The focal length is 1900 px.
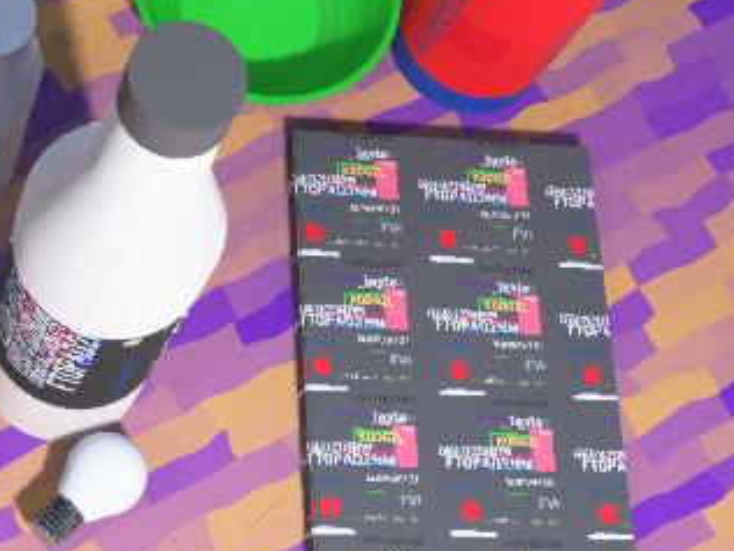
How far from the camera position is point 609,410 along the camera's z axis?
2.327 ft

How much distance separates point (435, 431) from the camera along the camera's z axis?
0.687 m

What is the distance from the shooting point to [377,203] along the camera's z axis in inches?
28.01

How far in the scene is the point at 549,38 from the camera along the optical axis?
27.28 inches

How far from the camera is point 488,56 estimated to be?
70.5 cm

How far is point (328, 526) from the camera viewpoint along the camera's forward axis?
2.177 feet

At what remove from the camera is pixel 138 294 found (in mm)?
528
